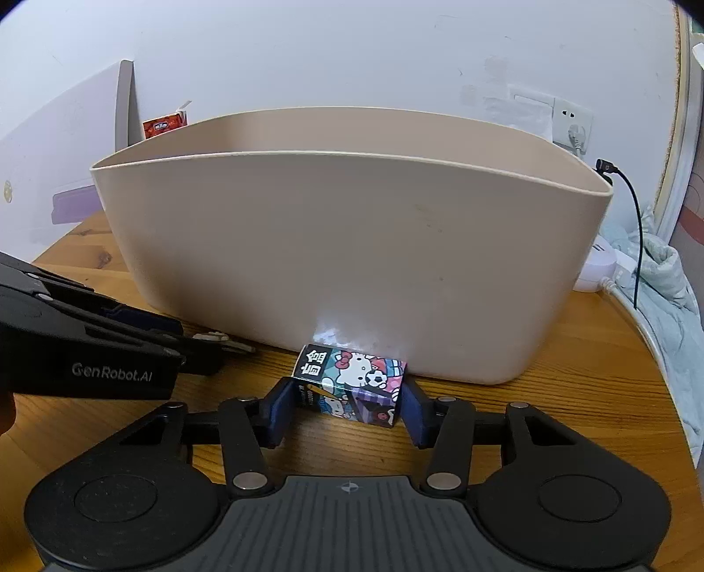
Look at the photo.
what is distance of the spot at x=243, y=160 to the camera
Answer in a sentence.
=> Looking through the camera, the spot at x=243, y=160 is about 10.4 centimetres away.
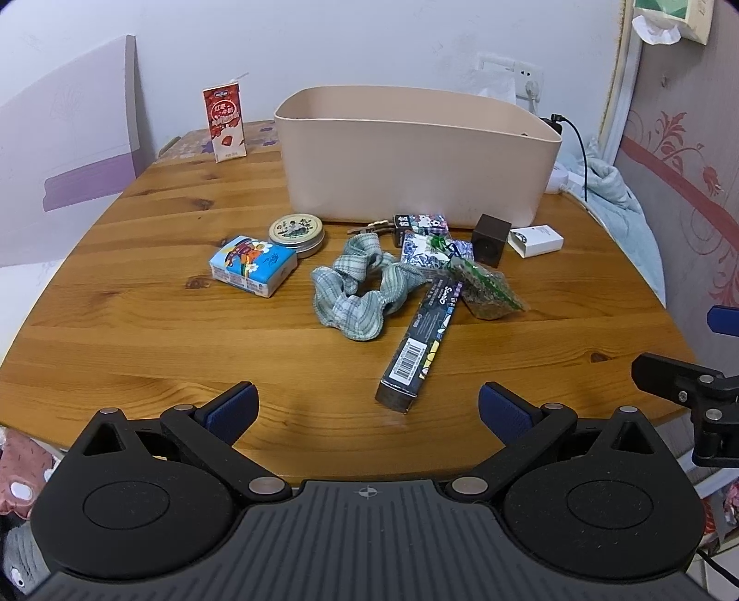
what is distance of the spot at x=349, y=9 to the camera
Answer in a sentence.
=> Looking through the camera, the spot at x=349, y=9 is about 52.2 centimetres away.
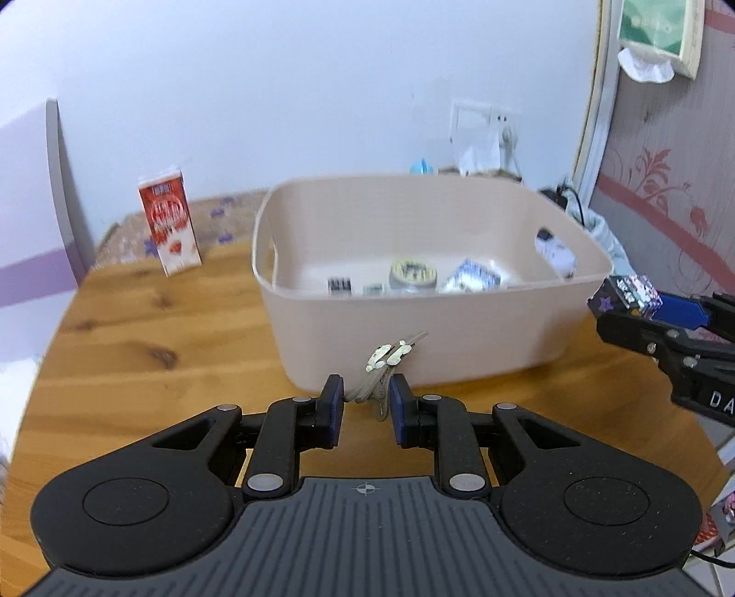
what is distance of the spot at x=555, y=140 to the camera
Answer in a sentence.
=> Looking through the camera, the spot at x=555, y=140 is about 68.9 centimetres away.
